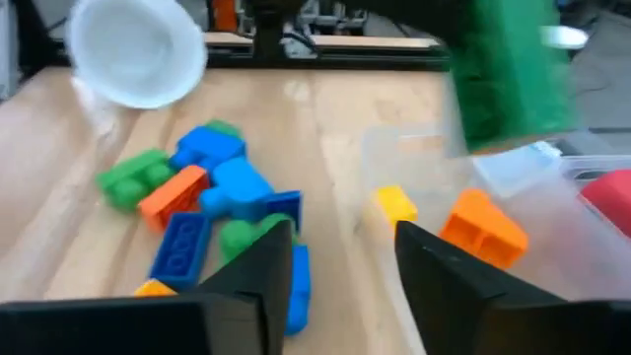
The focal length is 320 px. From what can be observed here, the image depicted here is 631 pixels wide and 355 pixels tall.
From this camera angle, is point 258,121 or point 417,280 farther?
point 258,121

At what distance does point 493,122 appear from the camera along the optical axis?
0.138 m

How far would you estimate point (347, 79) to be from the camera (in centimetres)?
55.9

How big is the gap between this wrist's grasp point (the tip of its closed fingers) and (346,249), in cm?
18.6

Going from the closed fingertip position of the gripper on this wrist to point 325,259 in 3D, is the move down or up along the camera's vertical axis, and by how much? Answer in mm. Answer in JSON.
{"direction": "down", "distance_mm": 52}

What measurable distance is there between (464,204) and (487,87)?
0.173 metres

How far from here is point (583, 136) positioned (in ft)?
1.206

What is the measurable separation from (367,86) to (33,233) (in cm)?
47.4

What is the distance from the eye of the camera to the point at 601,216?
8.64 inches

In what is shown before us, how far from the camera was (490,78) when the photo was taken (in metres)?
0.133

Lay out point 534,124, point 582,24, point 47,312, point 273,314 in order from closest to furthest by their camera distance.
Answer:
point 47,312 < point 273,314 < point 534,124 < point 582,24

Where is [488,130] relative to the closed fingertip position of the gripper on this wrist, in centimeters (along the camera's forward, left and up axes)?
(3.1, -6.4, 4.0)

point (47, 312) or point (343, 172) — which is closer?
point (47, 312)

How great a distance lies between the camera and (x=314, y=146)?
404 mm

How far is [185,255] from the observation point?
0.793ft

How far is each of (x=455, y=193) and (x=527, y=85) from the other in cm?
24.8

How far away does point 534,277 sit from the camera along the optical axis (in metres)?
0.271

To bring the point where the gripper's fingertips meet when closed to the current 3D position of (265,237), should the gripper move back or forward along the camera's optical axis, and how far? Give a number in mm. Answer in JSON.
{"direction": "back", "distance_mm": 19}

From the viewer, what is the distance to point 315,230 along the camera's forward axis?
11.98 inches

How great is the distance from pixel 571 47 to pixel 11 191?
226.8cm

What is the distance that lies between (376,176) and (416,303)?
0.288 meters

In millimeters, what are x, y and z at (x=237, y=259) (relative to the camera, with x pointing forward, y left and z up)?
(75, 19, -19)

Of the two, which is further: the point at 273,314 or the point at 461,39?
the point at 461,39

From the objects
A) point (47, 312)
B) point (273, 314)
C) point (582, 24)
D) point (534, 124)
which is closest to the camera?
point (47, 312)

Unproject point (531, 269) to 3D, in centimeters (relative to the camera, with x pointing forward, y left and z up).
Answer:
(27.5, -18.5, -7.9)

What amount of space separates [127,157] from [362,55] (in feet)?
1.453

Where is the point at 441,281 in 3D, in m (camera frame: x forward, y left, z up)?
(0.074, -0.029, -0.024)
